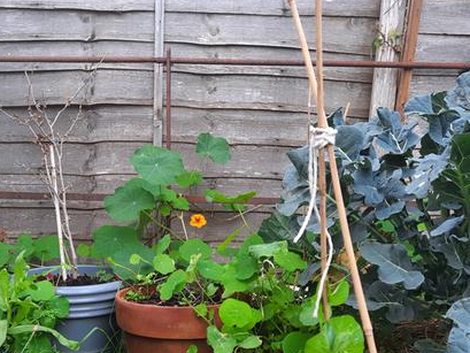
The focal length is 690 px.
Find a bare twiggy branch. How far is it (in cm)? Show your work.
Location: (55, 158)
Edge pixels: (28, 73), (64, 277)
Apparent size = sqrt((64 - 28)^2 + (277 - 73)^2) = 207 px
Actual size ≈ 83.2 cm
Depth = focal length * actual size / apparent size = 690 * 83.2 / 207 = 277.3 cm
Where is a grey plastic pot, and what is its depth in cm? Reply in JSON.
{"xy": [86, 325], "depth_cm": 232.5}
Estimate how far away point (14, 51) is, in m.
2.80
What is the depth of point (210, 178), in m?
2.87
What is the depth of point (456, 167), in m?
1.70
